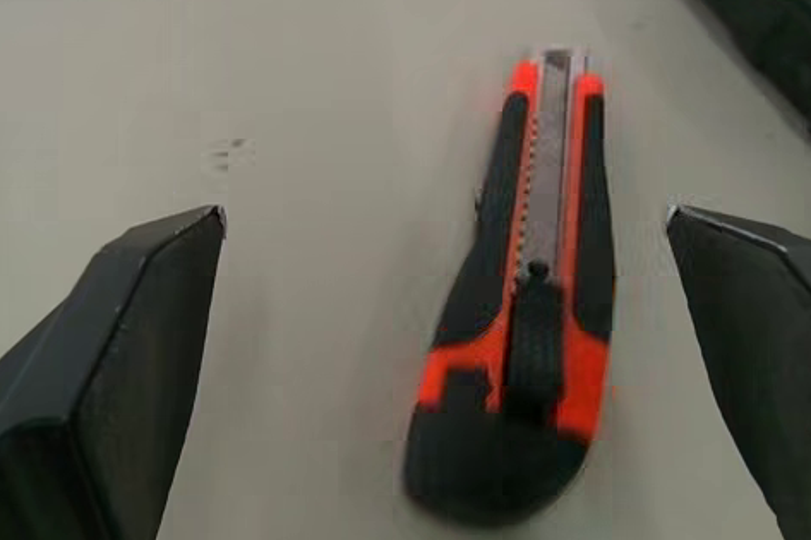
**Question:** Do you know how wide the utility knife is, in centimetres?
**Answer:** 3.6 cm.

